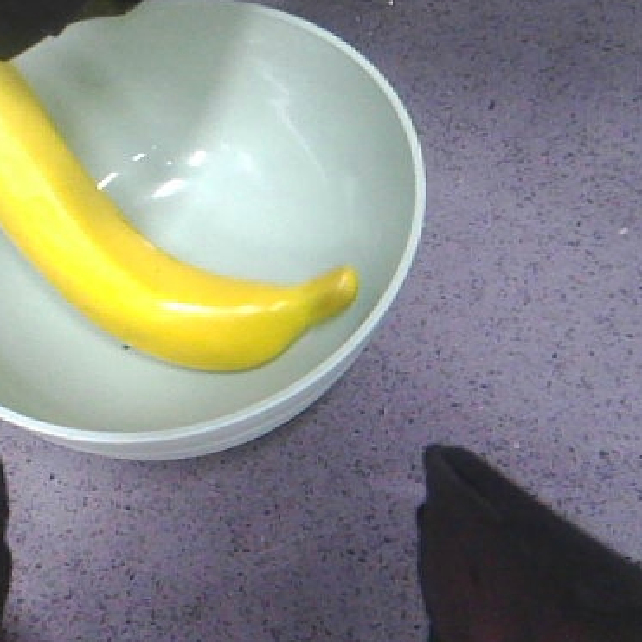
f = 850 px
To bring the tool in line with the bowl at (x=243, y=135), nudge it right.
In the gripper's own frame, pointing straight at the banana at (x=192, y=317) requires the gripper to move down.
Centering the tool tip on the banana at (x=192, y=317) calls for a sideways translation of 0.002 m left.
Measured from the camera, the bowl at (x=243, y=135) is 0.388 m away.
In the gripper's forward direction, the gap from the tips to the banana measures 0.200 m.
